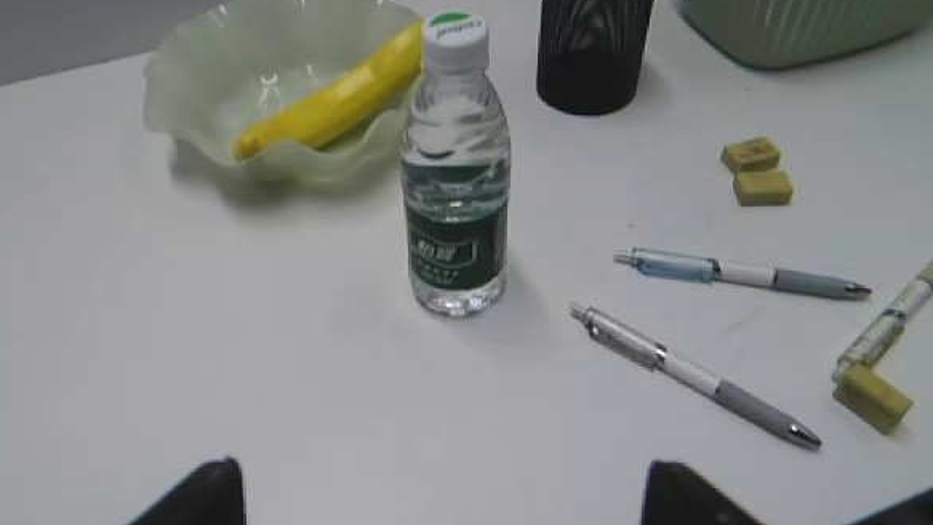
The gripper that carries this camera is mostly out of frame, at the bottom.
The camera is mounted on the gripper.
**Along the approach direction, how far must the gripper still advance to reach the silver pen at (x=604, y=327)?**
0.309 metres.

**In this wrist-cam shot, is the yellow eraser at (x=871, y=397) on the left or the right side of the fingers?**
Right.

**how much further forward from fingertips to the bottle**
0.276 metres.

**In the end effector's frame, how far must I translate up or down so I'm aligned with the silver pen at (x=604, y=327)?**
Down by 0.098 metres.

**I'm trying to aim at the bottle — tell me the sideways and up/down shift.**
Right by 0.014 metres, up by 0.015 metres.

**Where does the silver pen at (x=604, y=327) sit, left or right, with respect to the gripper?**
Right.

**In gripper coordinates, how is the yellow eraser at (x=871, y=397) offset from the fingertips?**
Right by 0.221 metres, down by 0.113 metres, forward by 0.254 metres.

